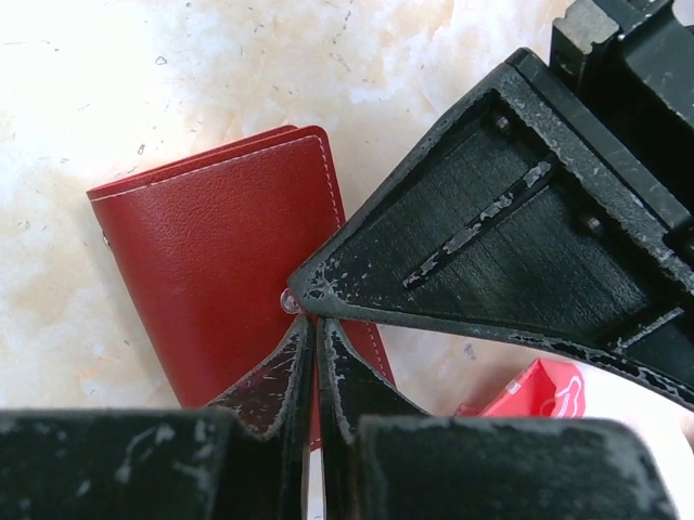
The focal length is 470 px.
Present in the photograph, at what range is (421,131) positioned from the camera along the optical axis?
196mm

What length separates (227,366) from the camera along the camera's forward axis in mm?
154

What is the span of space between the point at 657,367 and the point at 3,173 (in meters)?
0.172

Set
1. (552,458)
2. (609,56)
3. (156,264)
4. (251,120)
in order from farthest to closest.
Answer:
(251,120) > (156,264) > (609,56) > (552,458)

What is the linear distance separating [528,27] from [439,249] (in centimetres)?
15.5

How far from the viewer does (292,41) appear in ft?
0.542

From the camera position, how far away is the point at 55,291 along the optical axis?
14.3 cm

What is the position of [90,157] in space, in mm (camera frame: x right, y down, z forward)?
(-80, -32, 142)

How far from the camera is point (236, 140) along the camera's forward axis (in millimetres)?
162

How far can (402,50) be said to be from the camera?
0.186m

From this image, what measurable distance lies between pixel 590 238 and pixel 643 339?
0.022 metres

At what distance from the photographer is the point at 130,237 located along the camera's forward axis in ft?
0.435

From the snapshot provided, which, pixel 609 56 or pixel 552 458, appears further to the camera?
pixel 609 56

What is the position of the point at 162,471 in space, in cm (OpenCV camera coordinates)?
(-1.2, 1.4, 3.0)

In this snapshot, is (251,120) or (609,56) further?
(251,120)

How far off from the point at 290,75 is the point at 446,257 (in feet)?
0.314

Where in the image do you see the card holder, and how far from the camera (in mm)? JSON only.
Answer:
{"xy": [198, 260], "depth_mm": 142}

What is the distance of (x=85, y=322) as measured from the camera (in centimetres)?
14.8
